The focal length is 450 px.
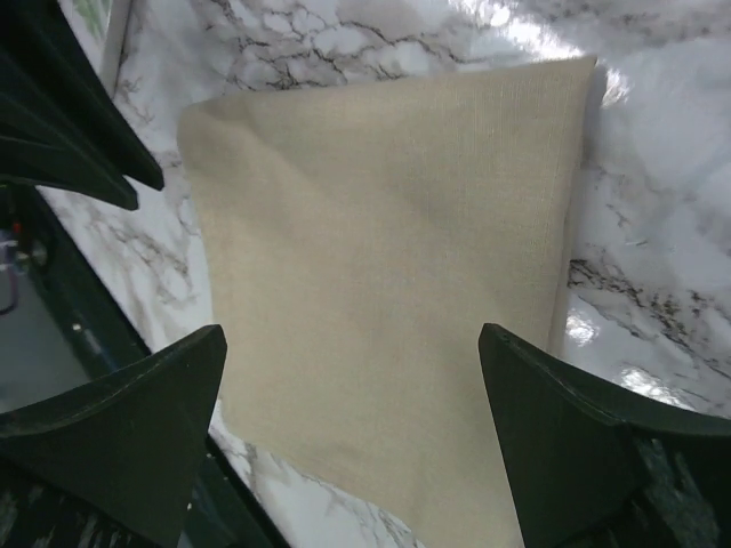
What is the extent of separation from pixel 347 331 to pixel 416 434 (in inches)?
2.85

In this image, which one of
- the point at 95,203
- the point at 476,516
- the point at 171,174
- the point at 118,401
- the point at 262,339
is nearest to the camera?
the point at 118,401

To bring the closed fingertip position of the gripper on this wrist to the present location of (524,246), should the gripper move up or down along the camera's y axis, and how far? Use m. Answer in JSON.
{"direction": "up", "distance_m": 0.033}

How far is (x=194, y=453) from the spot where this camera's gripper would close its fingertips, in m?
0.06

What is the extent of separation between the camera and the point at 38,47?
0.18m

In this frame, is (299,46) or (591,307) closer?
(591,307)

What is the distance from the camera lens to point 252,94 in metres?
0.28

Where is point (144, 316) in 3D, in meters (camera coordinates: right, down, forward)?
(-0.213, 0.038, 0.424)

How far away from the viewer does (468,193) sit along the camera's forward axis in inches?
8.43

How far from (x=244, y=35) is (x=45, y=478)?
27.8cm

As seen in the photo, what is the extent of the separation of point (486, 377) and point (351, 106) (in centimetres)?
16.6

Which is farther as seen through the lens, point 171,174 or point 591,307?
point 171,174

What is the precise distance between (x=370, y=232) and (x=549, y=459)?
174 millimetres

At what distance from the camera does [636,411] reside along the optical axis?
0.08 meters

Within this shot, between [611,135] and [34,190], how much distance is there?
1.919 ft

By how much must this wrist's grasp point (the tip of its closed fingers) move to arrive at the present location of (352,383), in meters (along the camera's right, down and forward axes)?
(-0.004, 0.047, 0.133)

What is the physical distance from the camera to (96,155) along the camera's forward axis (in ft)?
0.65

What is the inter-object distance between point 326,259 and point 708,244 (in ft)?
0.61

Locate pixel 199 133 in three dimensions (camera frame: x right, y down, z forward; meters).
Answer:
(-0.122, -0.103, 0.320)

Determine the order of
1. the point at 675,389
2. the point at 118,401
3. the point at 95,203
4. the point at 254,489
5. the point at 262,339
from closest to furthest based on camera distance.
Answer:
the point at 118,401 < the point at 675,389 < the point at 262,339 < the point at 254,489 < the point at 95,203

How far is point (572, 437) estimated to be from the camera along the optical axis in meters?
0.08

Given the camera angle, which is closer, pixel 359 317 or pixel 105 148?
pixel 105 148

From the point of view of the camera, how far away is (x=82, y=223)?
0.46 metres

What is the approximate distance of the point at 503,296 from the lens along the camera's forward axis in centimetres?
21.5

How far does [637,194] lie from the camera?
175 mm

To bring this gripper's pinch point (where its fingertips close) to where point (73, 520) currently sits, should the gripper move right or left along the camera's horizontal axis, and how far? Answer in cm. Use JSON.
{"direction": "left", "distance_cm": 4.3}

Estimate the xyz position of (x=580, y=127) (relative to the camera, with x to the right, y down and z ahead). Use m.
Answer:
(0.087, -0.061, 0.182)
